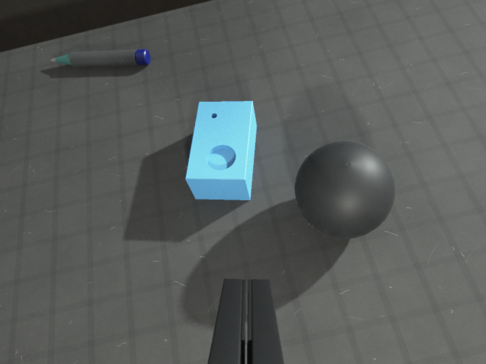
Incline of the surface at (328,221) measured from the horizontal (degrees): 70
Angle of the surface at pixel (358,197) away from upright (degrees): 53
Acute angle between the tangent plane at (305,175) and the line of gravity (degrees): 38
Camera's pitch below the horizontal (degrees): 60
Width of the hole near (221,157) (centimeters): 2
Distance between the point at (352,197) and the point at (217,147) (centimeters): 11
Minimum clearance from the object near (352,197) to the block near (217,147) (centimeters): 4
